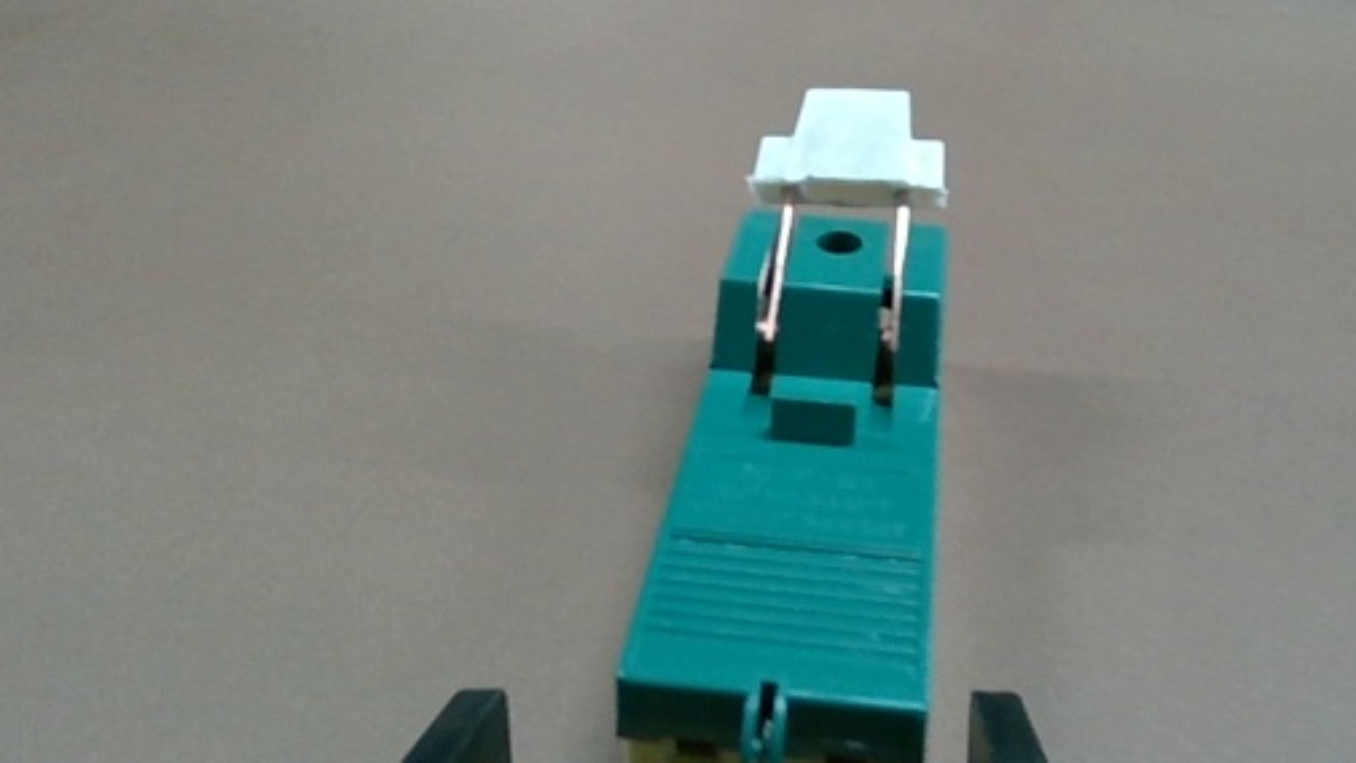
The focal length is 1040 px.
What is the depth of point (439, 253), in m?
0.279
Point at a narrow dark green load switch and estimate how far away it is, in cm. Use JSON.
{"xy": [777, 646], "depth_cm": 14.5}
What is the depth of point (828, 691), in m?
0.140
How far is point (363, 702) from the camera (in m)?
0.168
